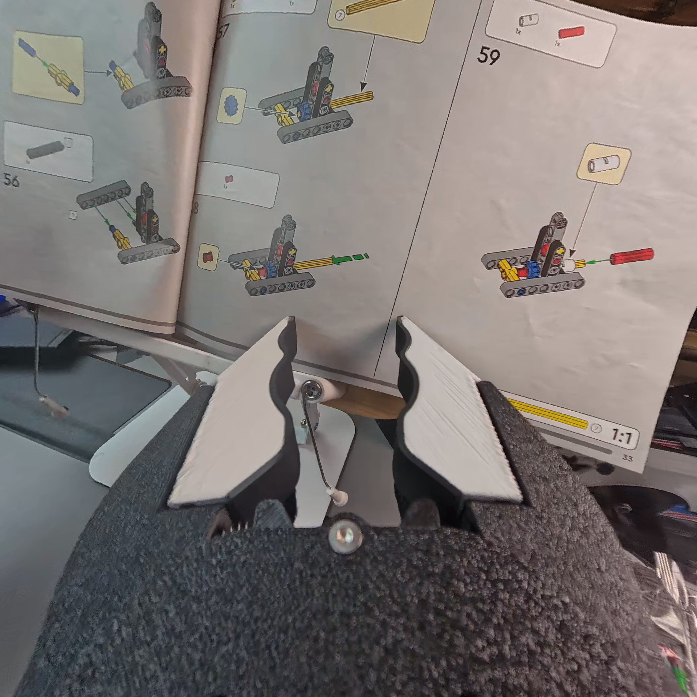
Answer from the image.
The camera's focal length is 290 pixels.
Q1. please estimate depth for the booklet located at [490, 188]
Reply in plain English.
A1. That's 5.2 in.

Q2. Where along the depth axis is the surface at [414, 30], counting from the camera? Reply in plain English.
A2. The depth is 5.1 in.

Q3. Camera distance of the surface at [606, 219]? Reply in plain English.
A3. Its depth is about 5.1 in.

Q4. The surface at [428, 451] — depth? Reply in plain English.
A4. Somewhere near 2.8 in.

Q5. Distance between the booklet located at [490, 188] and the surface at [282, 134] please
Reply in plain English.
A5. Roughly 4.0 in in a straight line.

